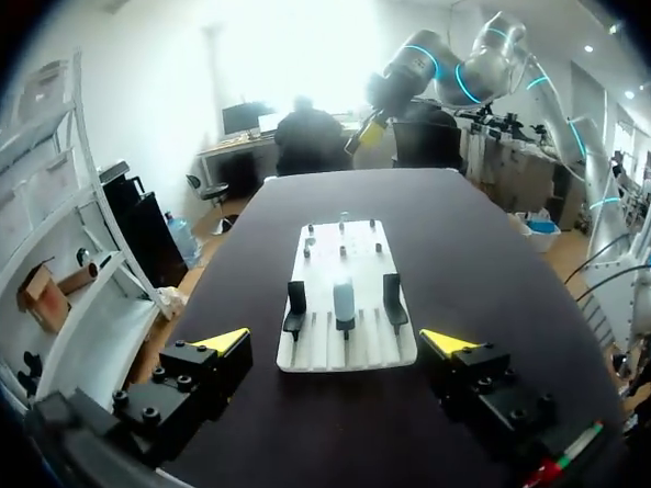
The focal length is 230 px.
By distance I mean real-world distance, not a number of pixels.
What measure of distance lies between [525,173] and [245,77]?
307.0 centimetres

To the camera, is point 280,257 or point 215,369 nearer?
point 215,369

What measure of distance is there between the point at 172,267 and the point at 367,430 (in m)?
1.778

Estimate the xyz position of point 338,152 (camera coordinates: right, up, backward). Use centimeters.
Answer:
(10.0, 71.8, -172.1)

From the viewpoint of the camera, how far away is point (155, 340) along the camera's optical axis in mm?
1080

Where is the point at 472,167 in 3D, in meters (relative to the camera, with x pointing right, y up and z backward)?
(1.527, 0.815, -1.964)

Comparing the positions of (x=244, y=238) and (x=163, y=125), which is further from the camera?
(x=163, y=125)

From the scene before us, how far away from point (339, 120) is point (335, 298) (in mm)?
2501

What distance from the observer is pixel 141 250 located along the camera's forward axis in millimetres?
1204

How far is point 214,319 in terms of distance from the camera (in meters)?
0.299

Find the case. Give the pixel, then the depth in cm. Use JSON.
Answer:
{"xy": [344, 303], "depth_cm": 24.3}

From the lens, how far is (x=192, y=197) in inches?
83.80

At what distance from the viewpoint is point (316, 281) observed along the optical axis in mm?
336

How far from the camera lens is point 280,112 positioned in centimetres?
223.8

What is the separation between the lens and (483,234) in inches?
15.38

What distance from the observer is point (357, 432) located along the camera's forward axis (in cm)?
16.3

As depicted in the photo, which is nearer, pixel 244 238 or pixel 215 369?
pixel 215 369

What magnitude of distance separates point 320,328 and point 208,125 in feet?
9.269
